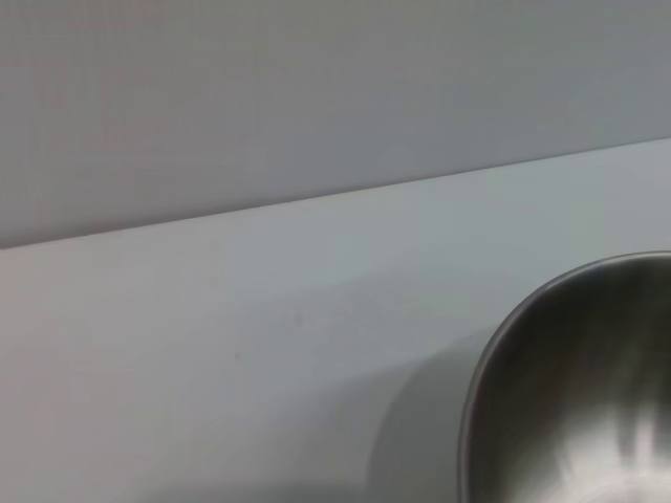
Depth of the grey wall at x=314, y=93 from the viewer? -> 34.7 cm
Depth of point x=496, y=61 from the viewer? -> 36.7 cm
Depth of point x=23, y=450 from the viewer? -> 28.5 cm
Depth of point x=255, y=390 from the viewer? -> 30.9 cm
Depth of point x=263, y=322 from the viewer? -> 33.8 cm
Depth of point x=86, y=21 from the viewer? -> 28.8 cm
